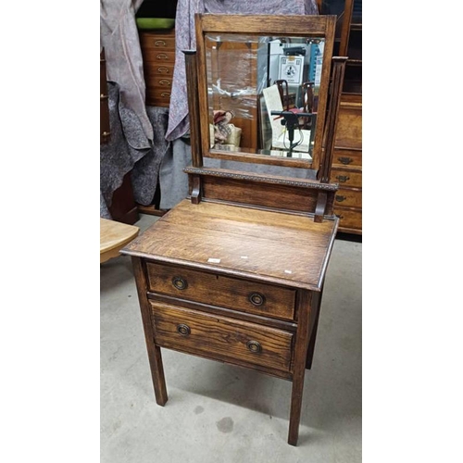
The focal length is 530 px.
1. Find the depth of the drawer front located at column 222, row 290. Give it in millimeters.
1925 millimeters.
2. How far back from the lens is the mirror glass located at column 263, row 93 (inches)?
83.2 inches.
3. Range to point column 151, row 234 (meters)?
2.044 meters.
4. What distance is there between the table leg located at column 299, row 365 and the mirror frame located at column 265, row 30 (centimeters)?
121.9 centimeters.
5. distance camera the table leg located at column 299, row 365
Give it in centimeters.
193.8 centimeters.
